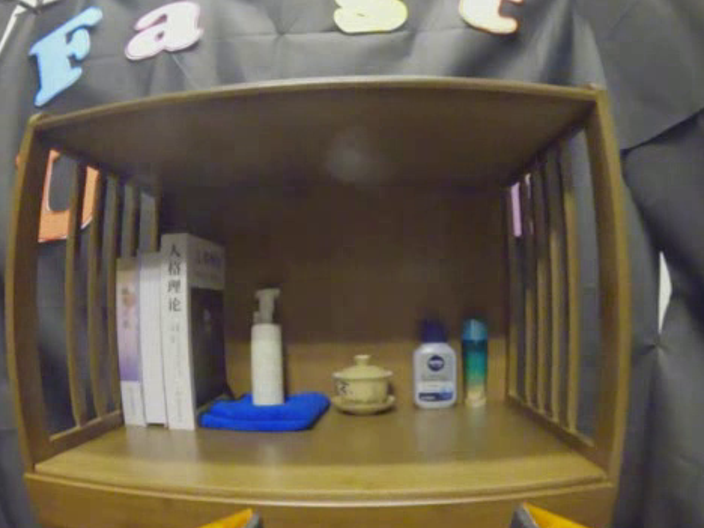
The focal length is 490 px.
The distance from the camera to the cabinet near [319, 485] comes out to 0.372 meters.
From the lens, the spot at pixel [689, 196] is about 0.795 meters away.
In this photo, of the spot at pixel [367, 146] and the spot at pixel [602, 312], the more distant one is the spot at pixel [367, 146].
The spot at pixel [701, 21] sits 0.620 meters from the camera.
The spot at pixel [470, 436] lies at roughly 0.504 meters from the camera.
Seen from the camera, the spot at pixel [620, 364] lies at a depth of 0.345 meters.
